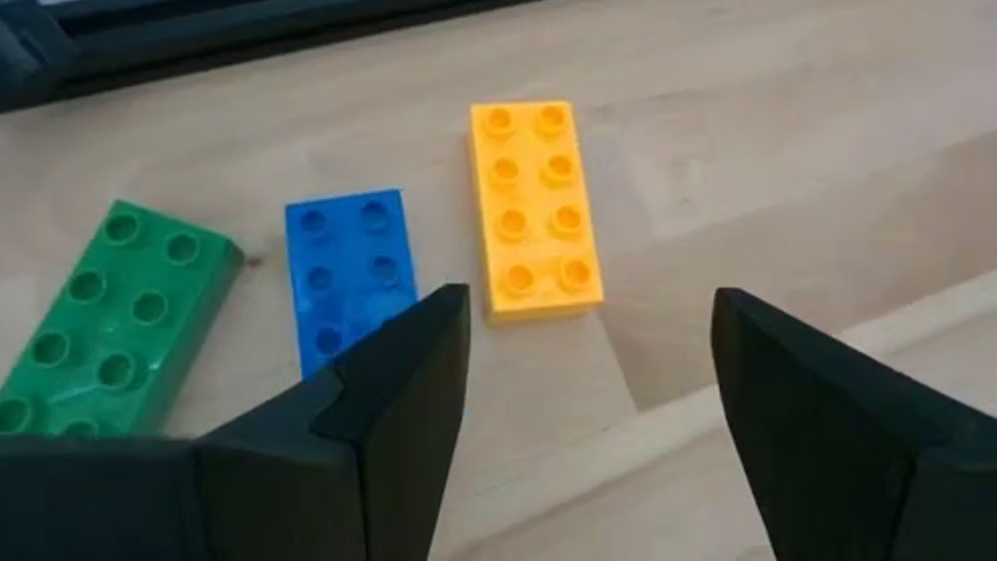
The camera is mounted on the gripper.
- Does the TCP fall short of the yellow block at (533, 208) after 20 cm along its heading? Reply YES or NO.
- NO
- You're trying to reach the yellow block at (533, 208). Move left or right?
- Left
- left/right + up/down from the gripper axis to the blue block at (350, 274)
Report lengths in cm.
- 6 cm left, 2 cm down
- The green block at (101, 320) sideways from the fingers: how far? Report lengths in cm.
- 12 cm left
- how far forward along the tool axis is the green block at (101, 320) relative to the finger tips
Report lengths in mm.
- 43 mm
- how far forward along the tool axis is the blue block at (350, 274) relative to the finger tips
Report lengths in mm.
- 60 mm
